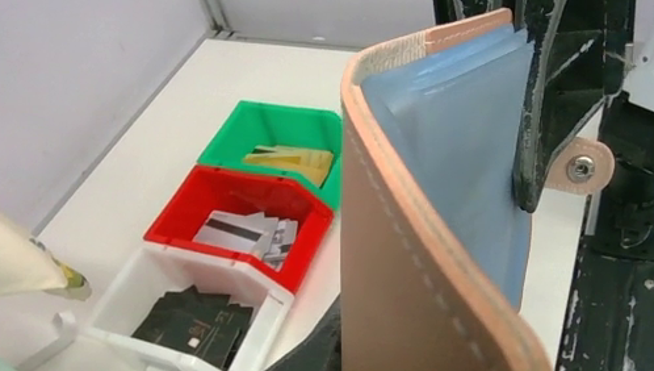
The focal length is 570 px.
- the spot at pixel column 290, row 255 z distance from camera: 643 millimetres.
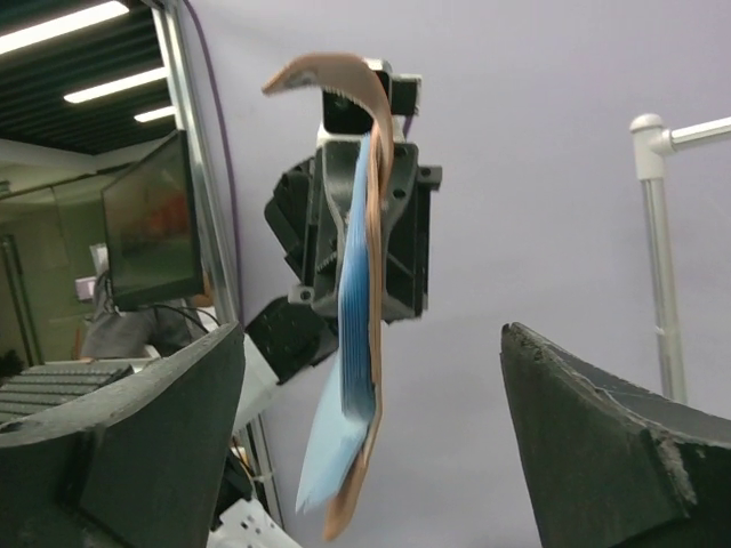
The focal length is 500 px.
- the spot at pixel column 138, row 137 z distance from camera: 4621 millimetres.
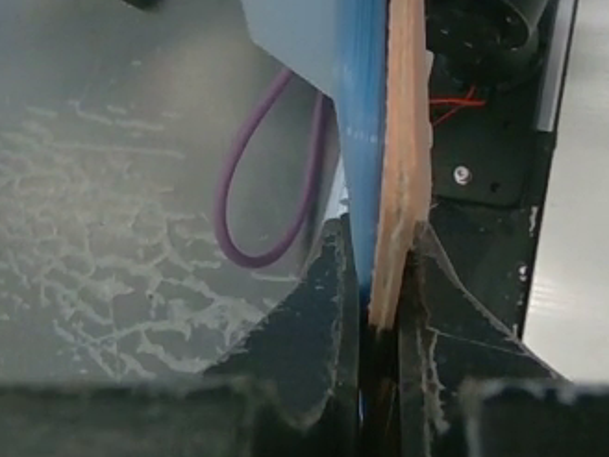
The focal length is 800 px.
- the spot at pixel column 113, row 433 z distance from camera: 35 millimetres.
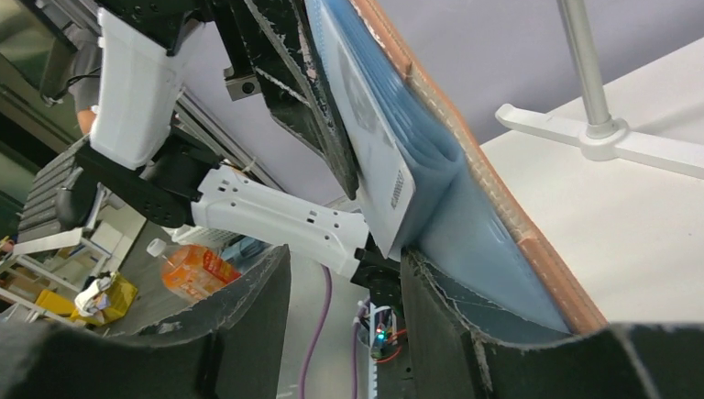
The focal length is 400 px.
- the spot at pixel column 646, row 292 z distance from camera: 384 millimetres.
